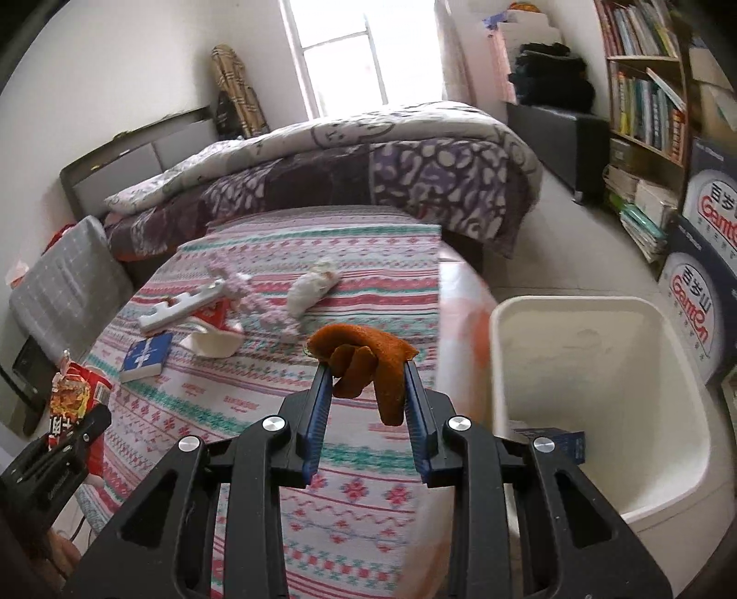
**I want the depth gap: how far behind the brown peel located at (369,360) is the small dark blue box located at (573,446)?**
About 19.0 cm.

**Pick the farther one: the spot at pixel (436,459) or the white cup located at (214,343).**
The white cup located at (214,343).

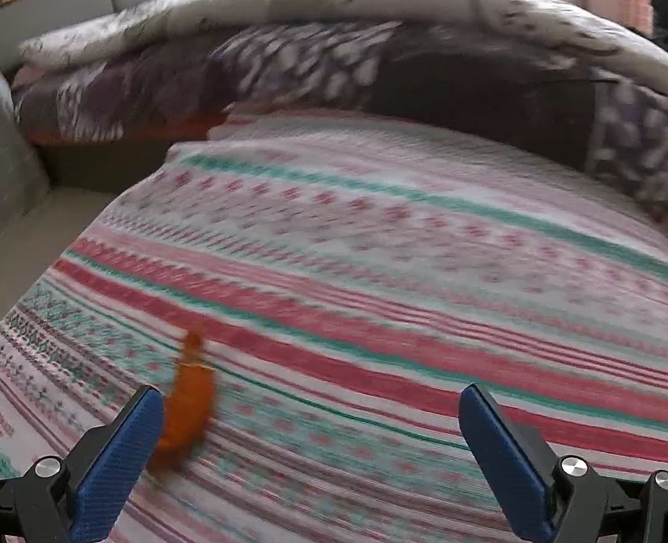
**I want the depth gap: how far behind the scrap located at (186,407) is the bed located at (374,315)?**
About 5.0 cm.

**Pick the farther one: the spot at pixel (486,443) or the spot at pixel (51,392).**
The spot at pixel (51,392).

